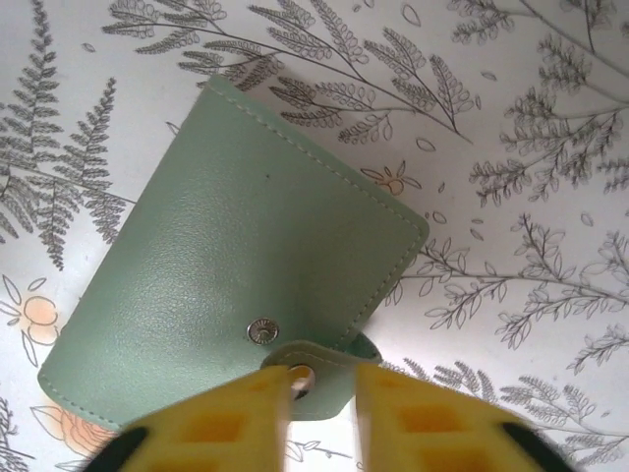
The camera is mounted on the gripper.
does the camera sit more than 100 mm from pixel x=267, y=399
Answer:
nope
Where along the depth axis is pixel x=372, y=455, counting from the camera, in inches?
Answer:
Around 2.9 in.
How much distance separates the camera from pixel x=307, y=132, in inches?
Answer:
Estimated at 4.5 in.
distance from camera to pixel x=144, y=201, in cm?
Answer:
That's 10.1 cm.
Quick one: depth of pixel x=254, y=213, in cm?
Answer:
Depth: 10.1 cm.
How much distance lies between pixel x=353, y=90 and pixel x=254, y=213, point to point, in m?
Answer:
0.048 m or so.
